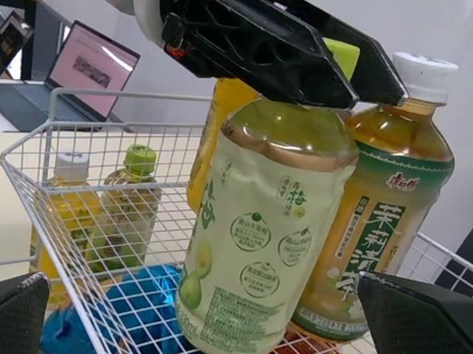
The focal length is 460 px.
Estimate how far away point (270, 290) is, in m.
0.20
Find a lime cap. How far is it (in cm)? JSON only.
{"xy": [139, 161], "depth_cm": 41.4}
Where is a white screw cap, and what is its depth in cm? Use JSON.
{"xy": [423, 73], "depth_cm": 19.3}
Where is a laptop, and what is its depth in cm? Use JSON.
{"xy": [90, 62], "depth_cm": 123.3}
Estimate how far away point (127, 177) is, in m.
0.43
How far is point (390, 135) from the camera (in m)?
0.21
